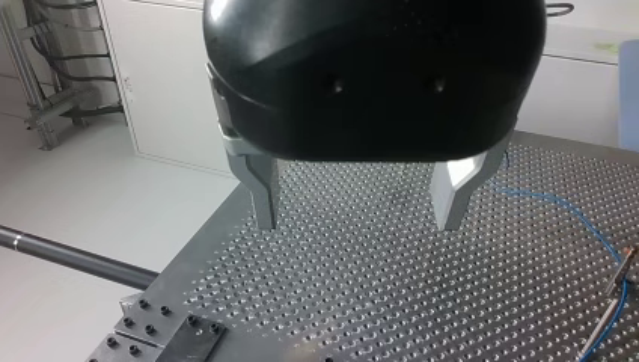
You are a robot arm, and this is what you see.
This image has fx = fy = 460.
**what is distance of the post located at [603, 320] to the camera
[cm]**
51.2cm.

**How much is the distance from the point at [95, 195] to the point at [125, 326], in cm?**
149.8cm.

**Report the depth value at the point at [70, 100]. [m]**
2.188m.

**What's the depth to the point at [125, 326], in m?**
0.543m.

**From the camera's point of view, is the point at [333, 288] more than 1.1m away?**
Nope.

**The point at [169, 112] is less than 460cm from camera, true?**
Yep.

